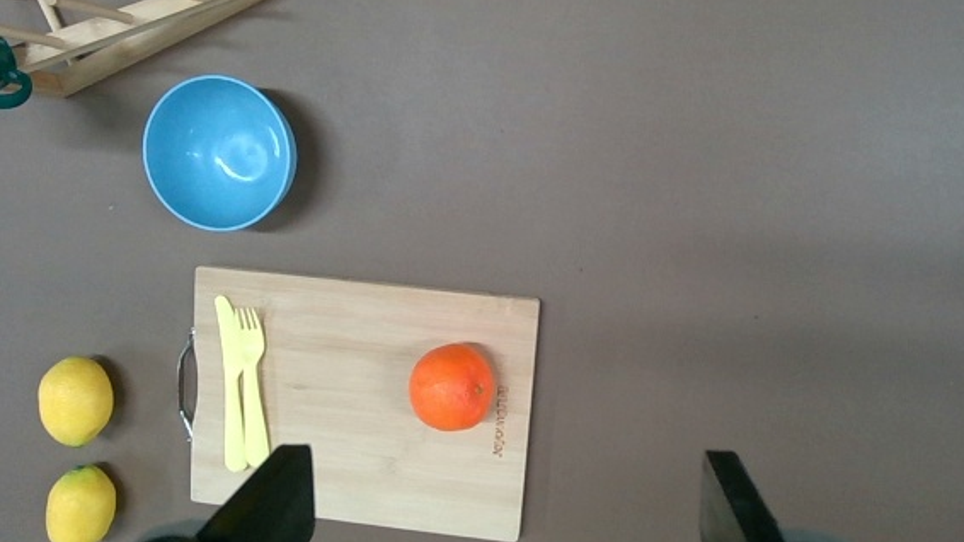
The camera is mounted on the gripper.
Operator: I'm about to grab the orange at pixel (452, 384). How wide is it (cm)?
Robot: 7.4
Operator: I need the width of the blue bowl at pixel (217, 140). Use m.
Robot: 0.132
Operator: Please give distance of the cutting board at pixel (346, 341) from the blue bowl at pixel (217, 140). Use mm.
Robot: 222
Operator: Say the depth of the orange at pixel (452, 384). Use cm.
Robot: 55.1
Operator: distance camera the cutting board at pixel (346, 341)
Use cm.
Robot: 62.3
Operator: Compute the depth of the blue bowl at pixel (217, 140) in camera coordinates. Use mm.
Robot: 609
